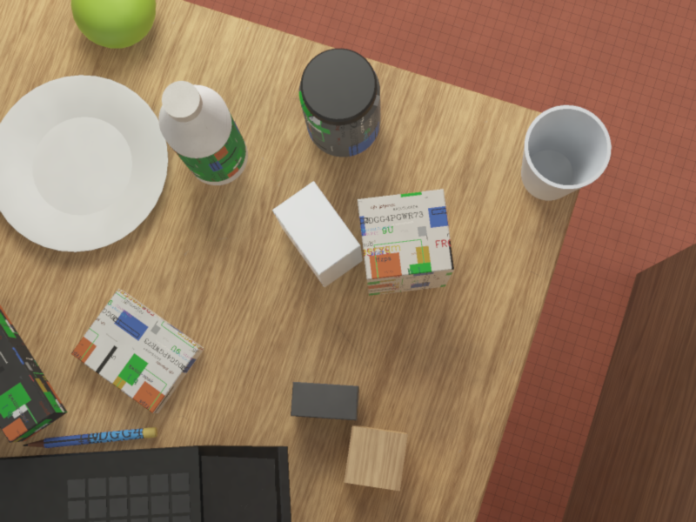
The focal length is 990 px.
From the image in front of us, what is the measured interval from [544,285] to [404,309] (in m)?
0.133

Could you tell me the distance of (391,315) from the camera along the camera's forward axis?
3.050ft

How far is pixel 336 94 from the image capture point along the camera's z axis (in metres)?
0.842

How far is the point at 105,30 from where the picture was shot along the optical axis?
91.9cm

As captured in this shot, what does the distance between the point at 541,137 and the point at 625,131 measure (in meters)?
0.747

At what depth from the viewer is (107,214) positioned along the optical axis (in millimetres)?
945

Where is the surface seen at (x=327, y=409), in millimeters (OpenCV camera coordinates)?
(-18, 131, 874)

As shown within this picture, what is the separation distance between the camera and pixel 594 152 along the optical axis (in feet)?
2.876

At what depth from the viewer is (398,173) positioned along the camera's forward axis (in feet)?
3.114

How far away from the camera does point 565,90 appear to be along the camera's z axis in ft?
5.284

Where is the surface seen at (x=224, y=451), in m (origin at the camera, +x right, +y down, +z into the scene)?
(-0.104, 0.161, 0.843)

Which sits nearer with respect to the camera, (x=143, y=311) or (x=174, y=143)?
(x=174, y=143)

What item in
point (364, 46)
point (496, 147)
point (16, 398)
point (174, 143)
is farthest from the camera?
point (364, 46)

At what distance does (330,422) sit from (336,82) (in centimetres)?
31.0

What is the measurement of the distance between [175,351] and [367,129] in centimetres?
26.6

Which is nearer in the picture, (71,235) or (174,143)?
(174,143)

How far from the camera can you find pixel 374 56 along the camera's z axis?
5.346ft
